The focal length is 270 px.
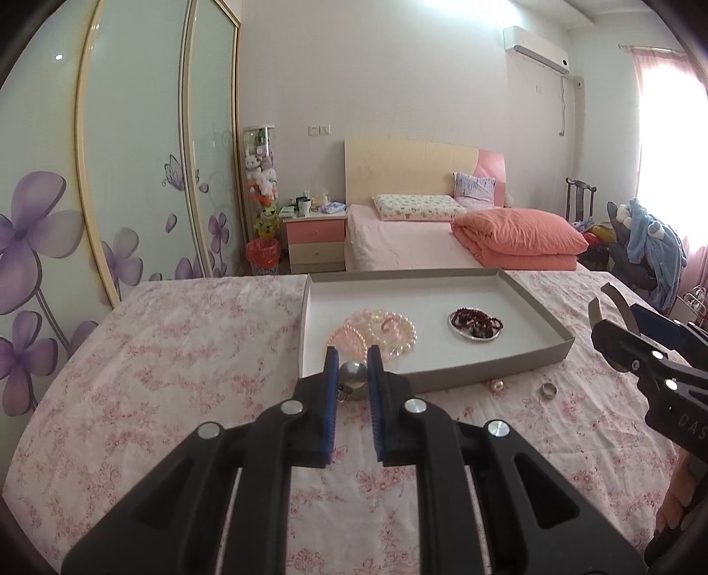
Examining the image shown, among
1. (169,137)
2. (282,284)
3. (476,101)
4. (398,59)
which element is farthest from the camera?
(476,101)

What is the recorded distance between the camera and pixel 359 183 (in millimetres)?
2104

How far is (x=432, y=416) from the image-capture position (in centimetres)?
6.7

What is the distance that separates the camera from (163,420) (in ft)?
0.659

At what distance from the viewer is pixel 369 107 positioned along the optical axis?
1.875 metres

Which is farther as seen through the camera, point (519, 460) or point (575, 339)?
point (575, 339)

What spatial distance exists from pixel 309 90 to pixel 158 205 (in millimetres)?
1545

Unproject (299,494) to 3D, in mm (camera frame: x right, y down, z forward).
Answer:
(-40, 156, 160)

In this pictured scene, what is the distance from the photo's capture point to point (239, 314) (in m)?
0.372

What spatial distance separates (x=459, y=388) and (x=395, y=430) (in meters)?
0.219

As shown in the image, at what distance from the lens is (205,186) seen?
1.434 metres

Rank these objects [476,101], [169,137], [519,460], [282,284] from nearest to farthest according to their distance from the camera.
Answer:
1. [519,460]
2. [282,284]
3. [169,137]
4. [476,101]

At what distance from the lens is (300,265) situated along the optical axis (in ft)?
6.876

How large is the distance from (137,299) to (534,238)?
152.2 centimetres

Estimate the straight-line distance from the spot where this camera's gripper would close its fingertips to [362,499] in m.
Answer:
0.125

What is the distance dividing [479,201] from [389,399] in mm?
2366

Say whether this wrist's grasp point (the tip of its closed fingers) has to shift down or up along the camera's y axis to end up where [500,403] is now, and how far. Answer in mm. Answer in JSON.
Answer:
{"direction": "down", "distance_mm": 81}

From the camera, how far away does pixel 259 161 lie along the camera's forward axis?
181.6 centimetres

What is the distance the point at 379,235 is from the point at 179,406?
58.64 inches

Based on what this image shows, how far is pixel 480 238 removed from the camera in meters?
1.314

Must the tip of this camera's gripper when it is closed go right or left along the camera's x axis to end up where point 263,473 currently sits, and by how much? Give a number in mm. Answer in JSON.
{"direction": "left", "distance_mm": 19}

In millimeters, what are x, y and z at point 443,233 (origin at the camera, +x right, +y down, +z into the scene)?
(576, -351, 1649)

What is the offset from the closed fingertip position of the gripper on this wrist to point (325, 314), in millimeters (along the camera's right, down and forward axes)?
(-37, 1, 239)

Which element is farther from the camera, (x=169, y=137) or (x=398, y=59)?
(x=398, y=59)

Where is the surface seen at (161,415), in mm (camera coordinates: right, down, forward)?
(-197, 130, 205)

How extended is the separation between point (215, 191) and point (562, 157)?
3.417 m

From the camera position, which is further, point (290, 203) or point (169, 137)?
point (290, 203)
